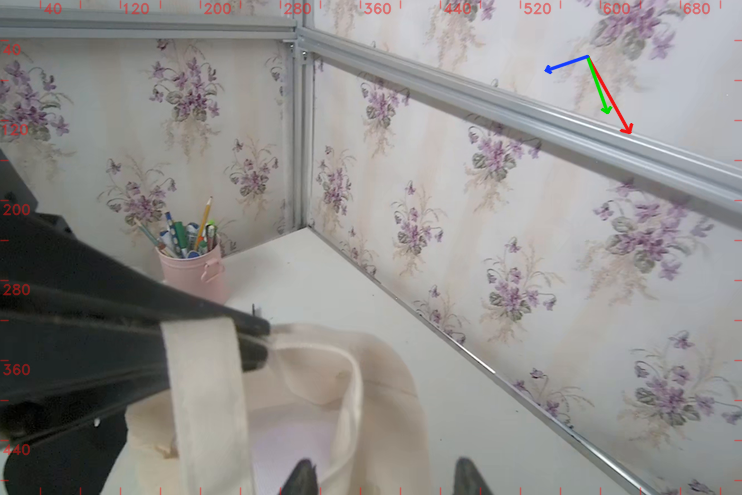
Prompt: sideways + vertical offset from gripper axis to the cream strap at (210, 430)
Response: 0.045m to the left / 0.007m up.

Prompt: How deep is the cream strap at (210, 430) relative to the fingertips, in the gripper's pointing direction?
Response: About 0.007m.

